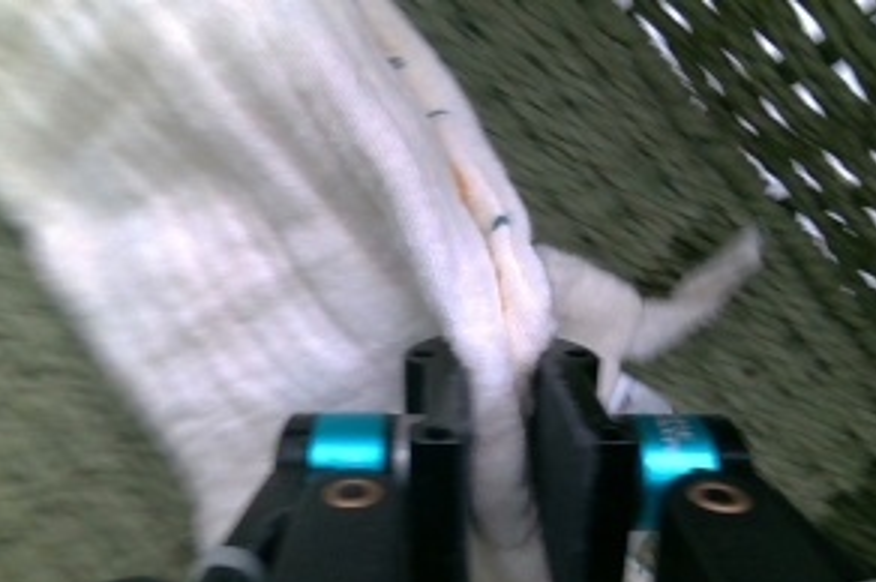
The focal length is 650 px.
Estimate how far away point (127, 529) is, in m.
0.13
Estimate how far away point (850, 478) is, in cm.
14.2
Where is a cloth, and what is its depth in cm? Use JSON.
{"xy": [226, 151], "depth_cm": 10.3}
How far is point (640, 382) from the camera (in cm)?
12.7
